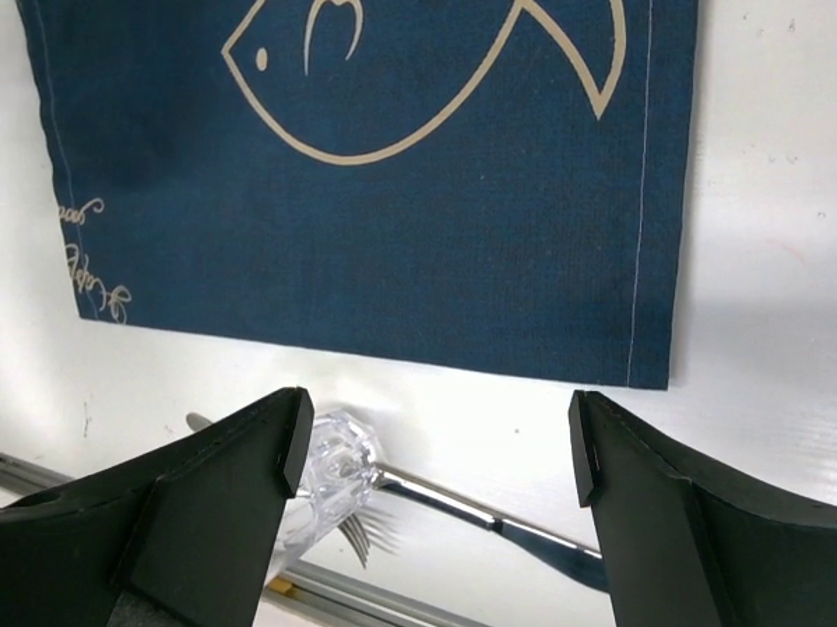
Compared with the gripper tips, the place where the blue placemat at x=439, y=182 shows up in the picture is higher.
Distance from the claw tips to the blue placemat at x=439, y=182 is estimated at 16 cm.
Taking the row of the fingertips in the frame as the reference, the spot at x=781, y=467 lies below it.
